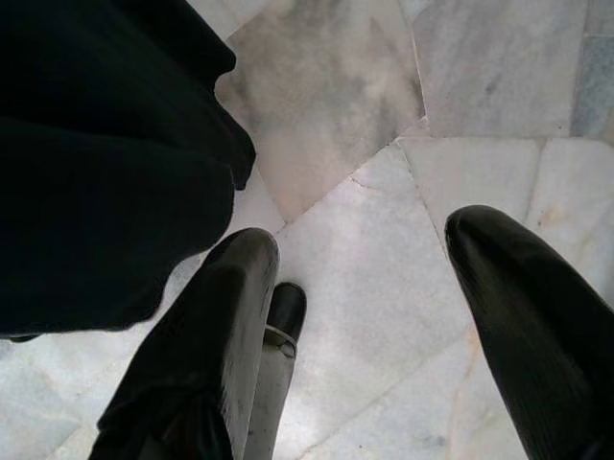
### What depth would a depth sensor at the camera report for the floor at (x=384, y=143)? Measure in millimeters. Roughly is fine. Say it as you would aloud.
Six hundred thirty-four millimetres.

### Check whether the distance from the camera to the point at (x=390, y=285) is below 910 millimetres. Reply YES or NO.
YES.

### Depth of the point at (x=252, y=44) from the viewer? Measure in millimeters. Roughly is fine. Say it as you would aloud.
Six hundred twenty-eight millimetres.

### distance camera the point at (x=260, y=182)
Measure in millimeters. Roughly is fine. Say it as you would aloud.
Six hundred forty-two millimetres.

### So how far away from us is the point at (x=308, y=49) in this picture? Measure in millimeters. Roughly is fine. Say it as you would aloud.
Six hundred twenty-seven millimetres.

